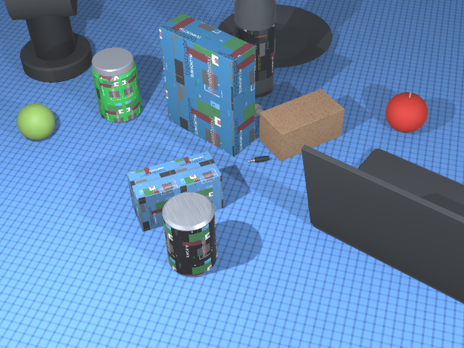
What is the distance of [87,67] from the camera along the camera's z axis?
1.38 metres

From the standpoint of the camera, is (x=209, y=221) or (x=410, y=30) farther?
(x=410, y=30)

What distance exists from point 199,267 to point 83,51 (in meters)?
0.61

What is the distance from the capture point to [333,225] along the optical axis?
3.324ft

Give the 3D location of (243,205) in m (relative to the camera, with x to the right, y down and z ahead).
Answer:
(0.020, 0.052, 1.097)

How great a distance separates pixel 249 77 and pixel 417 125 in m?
0.32

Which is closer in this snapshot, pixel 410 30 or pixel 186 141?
pixel 186 141

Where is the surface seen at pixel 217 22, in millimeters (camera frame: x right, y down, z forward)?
(-32, -342, 1506)

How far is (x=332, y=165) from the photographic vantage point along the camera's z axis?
0.88m

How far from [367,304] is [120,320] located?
35.0 centimetres

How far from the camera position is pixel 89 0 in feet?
5.21

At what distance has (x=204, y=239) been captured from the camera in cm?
94.3

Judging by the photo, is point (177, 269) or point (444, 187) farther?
point (444, 187)

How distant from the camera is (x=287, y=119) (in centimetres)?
115.5

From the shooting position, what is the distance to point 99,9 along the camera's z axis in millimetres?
1557

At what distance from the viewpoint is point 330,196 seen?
0.95 meters

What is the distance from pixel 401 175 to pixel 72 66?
676 mm
